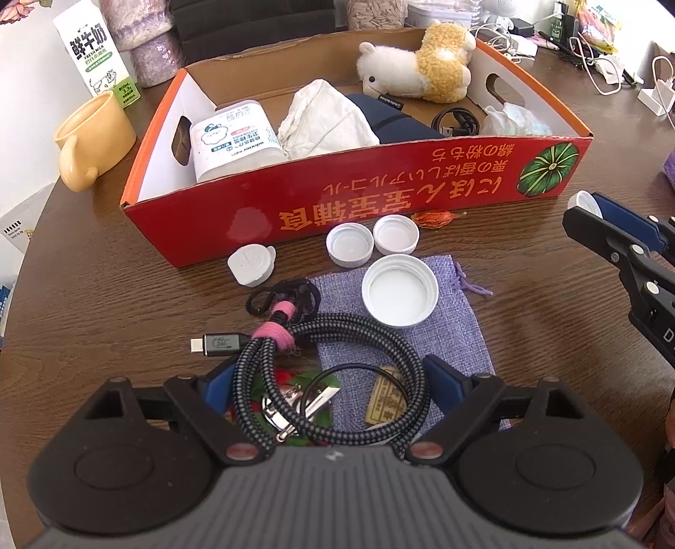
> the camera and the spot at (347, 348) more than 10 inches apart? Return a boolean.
False
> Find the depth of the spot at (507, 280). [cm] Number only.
18.7
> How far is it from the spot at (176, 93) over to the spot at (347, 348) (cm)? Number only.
27.1
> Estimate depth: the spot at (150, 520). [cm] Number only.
3.4
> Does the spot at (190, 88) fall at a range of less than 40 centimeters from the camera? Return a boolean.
True
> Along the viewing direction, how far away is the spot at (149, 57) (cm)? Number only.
36.2
